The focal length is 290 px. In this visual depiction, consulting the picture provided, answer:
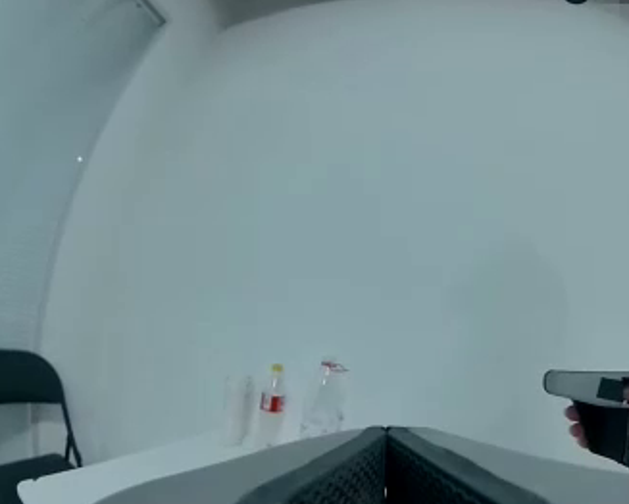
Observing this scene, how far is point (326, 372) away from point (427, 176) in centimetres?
62.0

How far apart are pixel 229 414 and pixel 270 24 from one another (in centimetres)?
180.8

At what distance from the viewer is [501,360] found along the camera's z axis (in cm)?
57.8

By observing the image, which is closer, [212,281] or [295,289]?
[295,289]

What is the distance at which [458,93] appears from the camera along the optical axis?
85.0cm

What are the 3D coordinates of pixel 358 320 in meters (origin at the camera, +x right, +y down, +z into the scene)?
(0.116, 0.184, 0.761)

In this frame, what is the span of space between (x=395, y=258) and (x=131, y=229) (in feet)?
3.867

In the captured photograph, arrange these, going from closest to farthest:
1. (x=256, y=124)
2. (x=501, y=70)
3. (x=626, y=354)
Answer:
(x=626, y=354)
(x=501, y=70)
(x=256, y=124)

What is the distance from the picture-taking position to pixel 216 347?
915mm

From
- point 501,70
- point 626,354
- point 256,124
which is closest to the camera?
point 626,354

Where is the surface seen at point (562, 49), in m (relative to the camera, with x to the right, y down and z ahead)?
(0.880, -0.825, 0.744)

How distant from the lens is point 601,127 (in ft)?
2.016

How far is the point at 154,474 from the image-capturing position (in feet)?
1.620

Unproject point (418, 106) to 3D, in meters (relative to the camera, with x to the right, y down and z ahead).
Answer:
(0.329, -0.501, 0.894)

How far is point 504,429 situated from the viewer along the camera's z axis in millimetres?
521

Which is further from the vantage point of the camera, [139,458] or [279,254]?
[279,254]

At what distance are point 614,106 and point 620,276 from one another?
0.618 metres

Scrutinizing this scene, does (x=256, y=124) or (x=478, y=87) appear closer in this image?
(x=478, y=87)

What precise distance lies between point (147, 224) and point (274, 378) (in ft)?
3.000

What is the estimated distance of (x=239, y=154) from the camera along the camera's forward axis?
1.135m

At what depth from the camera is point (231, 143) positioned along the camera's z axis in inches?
46.37

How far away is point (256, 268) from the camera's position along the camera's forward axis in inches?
37.03

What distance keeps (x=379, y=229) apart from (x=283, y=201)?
13.67 inches
